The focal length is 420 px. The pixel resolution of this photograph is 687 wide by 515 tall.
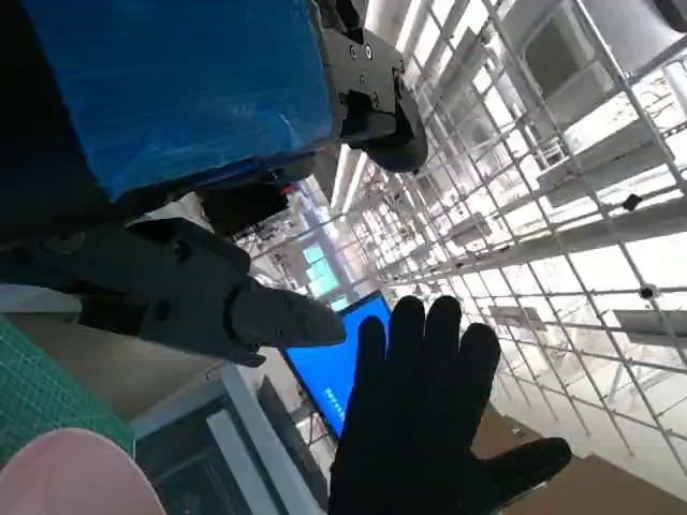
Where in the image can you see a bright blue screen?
(340, 359)

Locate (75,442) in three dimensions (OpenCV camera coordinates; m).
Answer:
(-0.195, 0.133, 0.305)

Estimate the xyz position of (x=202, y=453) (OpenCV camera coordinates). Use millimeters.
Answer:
(-358, 495, 1072)

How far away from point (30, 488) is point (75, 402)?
0.688 feet

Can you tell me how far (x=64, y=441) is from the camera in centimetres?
29.9

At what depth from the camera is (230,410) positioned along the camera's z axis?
1063 mm

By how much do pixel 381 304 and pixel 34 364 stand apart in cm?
86.5

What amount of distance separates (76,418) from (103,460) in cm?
18.5

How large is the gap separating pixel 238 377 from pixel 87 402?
1.881 feet

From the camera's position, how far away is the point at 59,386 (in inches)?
18.00

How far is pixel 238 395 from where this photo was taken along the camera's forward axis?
3.441ft

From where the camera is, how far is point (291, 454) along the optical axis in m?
1.108

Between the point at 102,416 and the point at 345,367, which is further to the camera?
the point at 345,367

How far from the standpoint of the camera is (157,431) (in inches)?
42.21

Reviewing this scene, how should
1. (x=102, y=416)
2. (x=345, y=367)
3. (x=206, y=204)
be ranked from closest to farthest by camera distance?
(x=102, y=416) → (x=345, y=367) → (x=206, y=204)

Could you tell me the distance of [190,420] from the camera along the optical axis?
107.4 centimetres

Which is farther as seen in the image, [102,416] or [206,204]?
[206,204]

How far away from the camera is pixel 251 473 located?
104.9 centimetres
